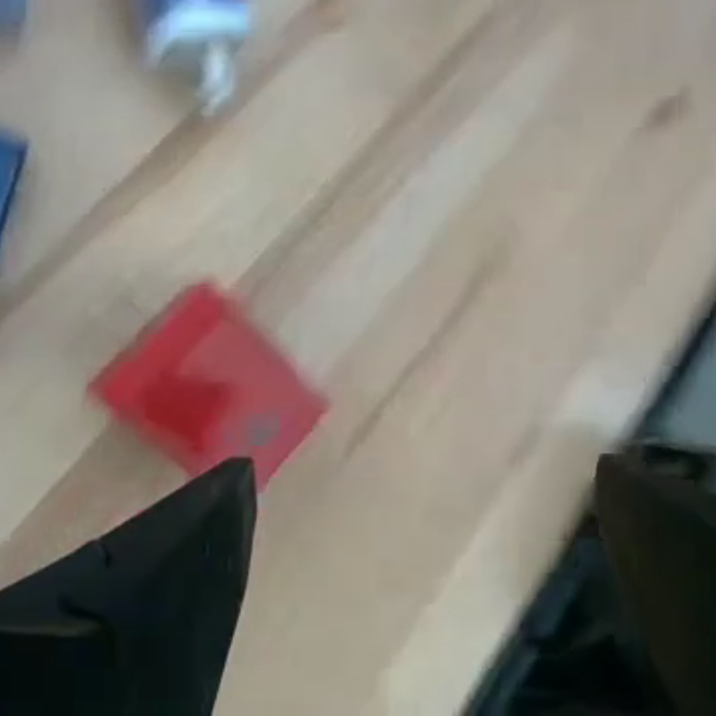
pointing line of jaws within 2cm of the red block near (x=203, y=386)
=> nope
